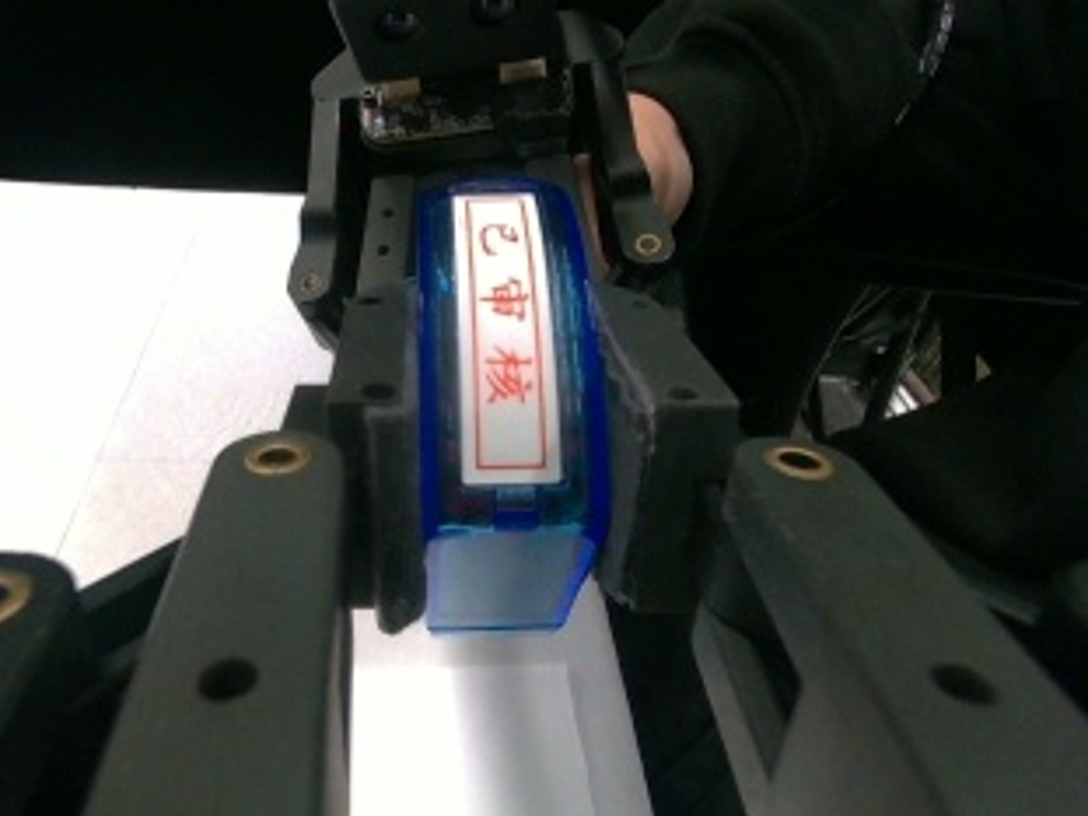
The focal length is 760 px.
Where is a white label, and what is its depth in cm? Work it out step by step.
Location: (502, 295)
Endpoints: (461, 340), (552, 336)
Size in the image = √((552 - 461)² + (340 - 336)²) = 91 px
Real size ≈ 1.2 cm
Depth = focal length × real size / size in the image = 760 × 1.2 / 91 = 10.0 cm
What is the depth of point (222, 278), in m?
0.418
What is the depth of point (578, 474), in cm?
9.7
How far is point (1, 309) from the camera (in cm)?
38.1
